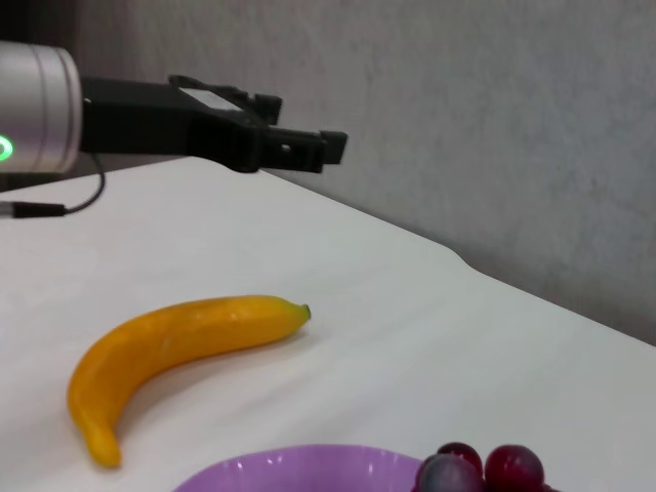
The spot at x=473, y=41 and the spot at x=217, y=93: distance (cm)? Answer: 31.7 centimetres
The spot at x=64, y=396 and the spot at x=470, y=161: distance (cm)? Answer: 43.0 centimetres
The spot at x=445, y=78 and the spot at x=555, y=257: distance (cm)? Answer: 20.7 centimetres
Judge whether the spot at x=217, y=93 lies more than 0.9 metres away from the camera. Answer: No
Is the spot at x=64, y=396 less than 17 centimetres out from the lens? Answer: No
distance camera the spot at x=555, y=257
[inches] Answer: 23.6 inches
